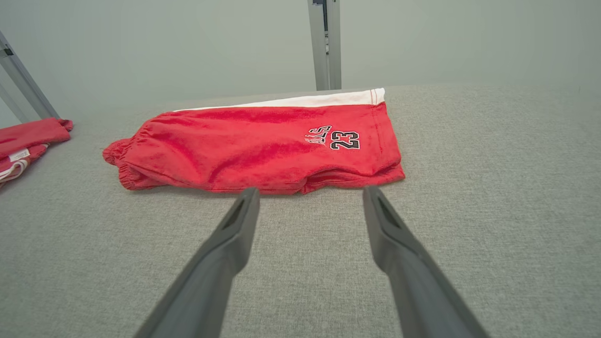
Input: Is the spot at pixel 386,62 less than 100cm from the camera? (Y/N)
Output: Y
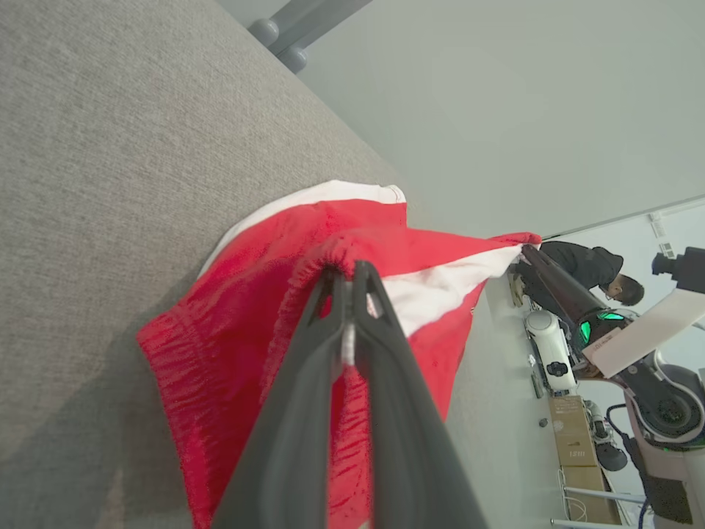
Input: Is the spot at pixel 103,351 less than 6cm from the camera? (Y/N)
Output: N
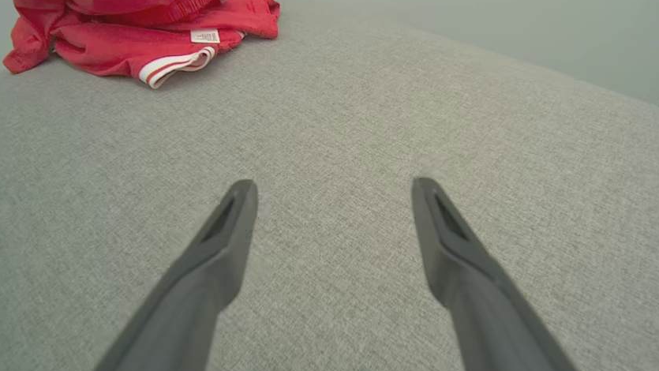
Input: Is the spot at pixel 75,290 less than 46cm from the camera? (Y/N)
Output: Y
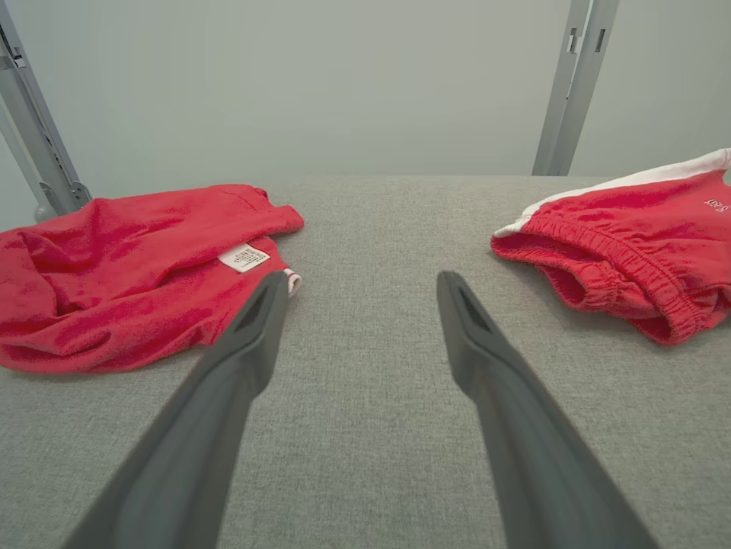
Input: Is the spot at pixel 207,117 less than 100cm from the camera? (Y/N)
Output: Y
